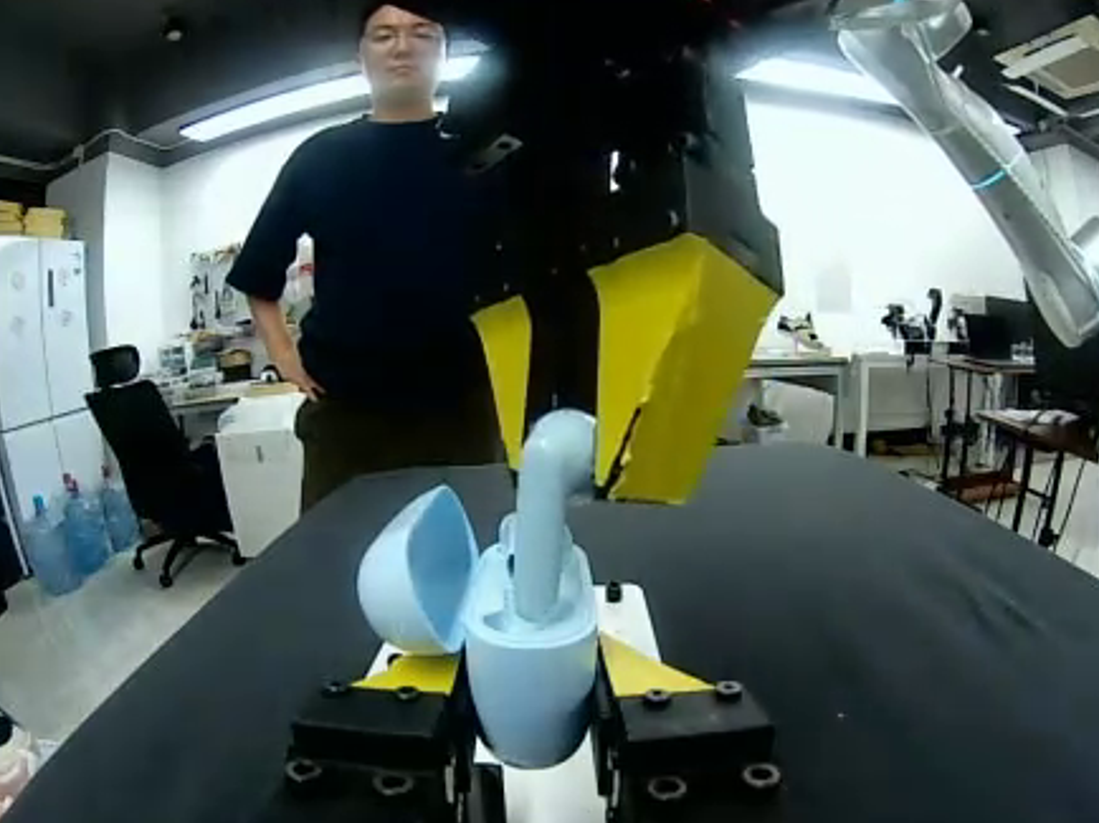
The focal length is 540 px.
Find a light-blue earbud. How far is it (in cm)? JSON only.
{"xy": [555, 479], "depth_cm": 8.0}
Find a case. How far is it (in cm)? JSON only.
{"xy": [530, 674], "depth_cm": 8.1}
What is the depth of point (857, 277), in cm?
283.3
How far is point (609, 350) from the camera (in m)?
0.077
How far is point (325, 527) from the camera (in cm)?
52.1
